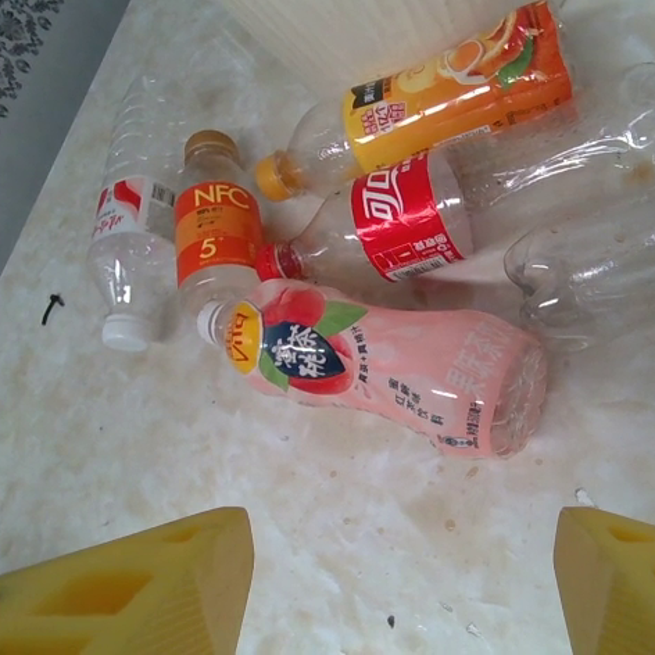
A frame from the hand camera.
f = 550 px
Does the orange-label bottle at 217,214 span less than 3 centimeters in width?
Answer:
Nope.
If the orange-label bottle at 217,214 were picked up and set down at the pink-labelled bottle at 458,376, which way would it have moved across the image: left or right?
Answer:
right
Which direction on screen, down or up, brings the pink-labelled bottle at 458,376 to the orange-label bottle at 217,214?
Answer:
up
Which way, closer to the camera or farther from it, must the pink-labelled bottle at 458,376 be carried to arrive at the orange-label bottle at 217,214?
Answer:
farther
